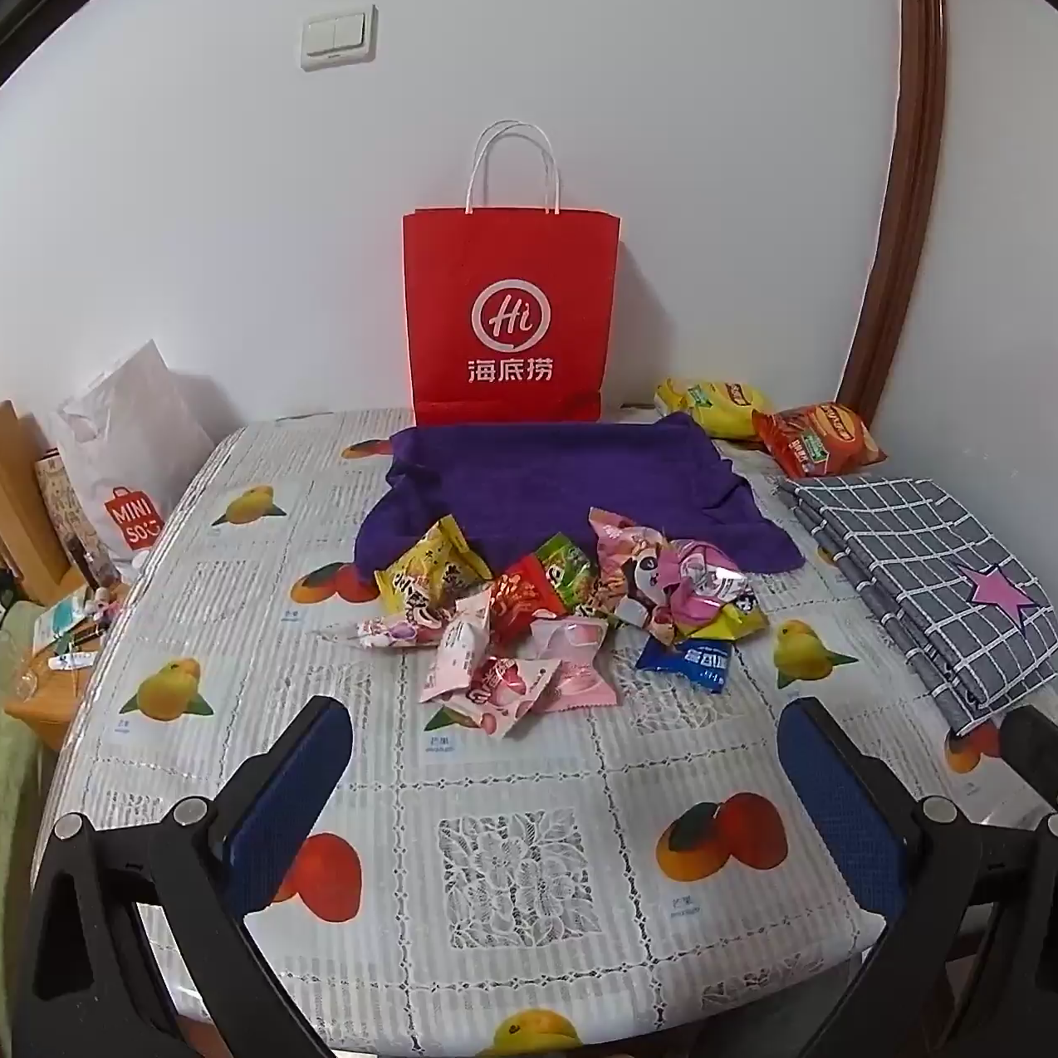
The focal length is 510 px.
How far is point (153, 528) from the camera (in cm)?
51.8
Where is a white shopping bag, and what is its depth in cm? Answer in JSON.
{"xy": [134, 433], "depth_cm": 44.2}
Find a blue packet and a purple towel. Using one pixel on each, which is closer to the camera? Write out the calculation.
Blue packet: pixel (697, 658), depth ≈ 33.5 cm
Purple towel: pixel (516, 486), depth ≈ 51.0 cm
Comparison: 33.5 < 51.0
Answer: blue packet
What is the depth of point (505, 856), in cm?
23.7
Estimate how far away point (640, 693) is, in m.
0.328
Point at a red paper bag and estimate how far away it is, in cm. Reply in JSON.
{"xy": [507, 291], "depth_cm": 48.1}
